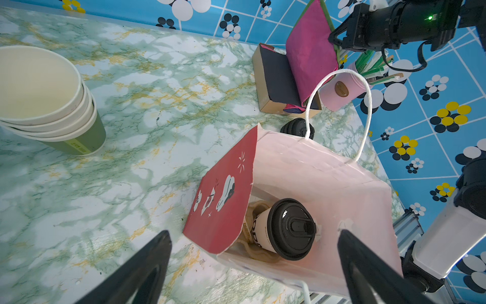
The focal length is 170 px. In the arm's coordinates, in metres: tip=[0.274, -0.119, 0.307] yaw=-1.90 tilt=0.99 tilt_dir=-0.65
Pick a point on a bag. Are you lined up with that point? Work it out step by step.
Bag: at (276, 166)
Spot straight below the gripper: (231, 236)
Offset right in the image ≈ 0.098 m
Offset up in the image ≈ 0.086 m
Image right, in the arm's axes = (cos(yaw), sin(yaw)) = (cos(-1.90), sin(-1.90)) = (-0.323, -0.946)
Image up, in the arm's axes = (-sin(yaw), cos(yaw)) = (0.946, -0.323)
Move = offset right × image right + offset up × image up = 0.098 × (-0.323, -0.946) + 0.086 × (0.946, -0.323) = (0.050, -0.120) m
Target = tip + move = (0.274, -0.119) + (0.050, -0.120) = (0.324, -0.239) m
Distance to move = √(0.050² + (-0.120)²) = 0.130 m
Lined up (within 0.02 m)? 0.130 ≥ 0.02, so no
